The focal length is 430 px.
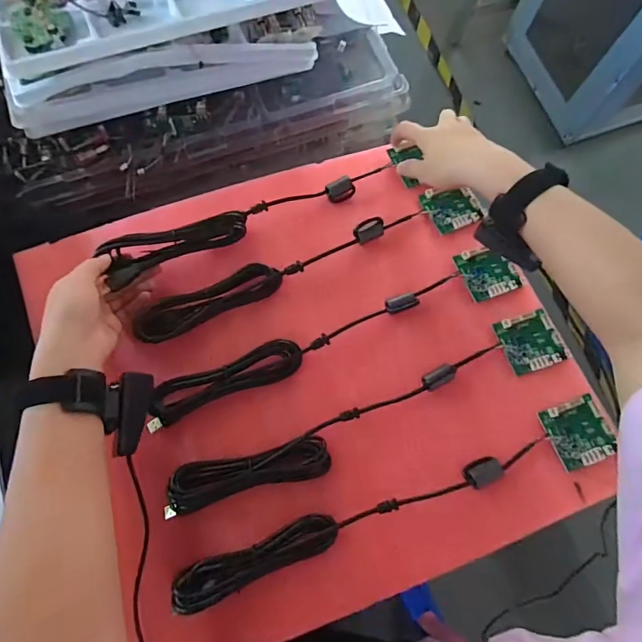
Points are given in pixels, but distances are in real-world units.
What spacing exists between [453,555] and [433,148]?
38.8 cm

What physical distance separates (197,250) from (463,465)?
33.6cm

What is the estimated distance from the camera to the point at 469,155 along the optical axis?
16.38 inches

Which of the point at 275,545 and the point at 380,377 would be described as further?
the point at 380,377

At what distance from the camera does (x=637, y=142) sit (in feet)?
3.921

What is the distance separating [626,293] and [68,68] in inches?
22.63

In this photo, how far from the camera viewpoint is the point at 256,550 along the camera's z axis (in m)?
0.373

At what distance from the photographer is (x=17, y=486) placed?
0.289 meters

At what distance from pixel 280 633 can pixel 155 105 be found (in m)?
0.589

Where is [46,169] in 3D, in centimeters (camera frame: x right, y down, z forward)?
(-33.2, -18.4, 52.6)

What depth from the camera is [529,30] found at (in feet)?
3.796

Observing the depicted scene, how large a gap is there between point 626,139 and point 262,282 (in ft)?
4.206

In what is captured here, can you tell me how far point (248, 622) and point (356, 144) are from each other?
63.4 cm

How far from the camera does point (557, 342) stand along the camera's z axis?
1.438ft

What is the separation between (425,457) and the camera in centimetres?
41.1

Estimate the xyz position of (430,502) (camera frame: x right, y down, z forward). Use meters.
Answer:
(0.102, 0.168, 0.403)

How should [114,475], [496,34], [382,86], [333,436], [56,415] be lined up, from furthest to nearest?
[496,34], [382,86], [333,436], [114,475], [56,415]

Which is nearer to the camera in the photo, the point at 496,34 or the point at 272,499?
the point at 272,499

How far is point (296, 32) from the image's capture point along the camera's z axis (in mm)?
537

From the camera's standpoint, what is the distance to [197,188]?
615 mm

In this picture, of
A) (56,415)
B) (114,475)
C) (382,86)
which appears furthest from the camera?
(382,86)

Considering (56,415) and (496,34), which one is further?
(496,34)

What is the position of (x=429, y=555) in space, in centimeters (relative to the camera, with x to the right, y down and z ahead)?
(9.7, 20.9, 38.7)
